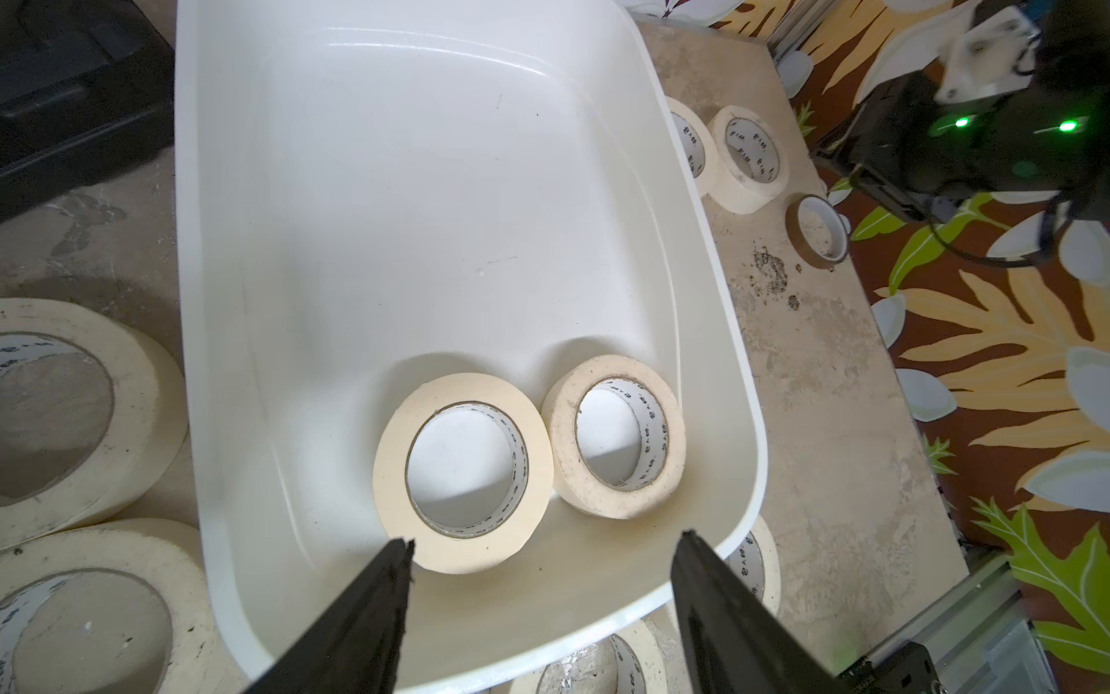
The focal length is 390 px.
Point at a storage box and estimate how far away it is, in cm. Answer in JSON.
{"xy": [420, 180], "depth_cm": 33.2}
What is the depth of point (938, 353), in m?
0.52
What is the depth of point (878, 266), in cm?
56.6
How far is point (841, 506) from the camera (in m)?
0.41
